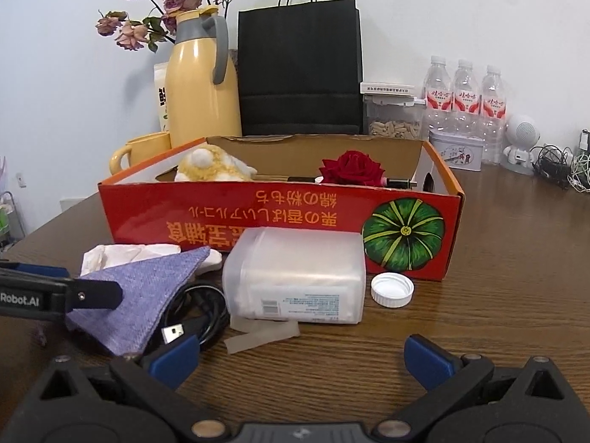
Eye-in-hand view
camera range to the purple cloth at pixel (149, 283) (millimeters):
192
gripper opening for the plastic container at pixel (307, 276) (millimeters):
83
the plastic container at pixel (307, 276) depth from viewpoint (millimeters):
177
